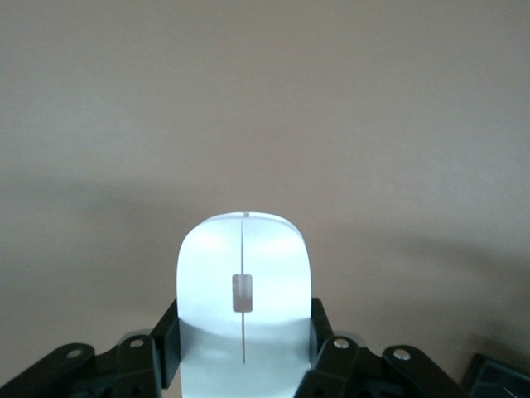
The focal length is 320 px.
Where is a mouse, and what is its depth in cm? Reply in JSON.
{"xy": [243, 271], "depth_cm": 12.9}
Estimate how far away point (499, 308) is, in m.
0.321
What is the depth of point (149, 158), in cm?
32.5
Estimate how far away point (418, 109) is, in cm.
31.1
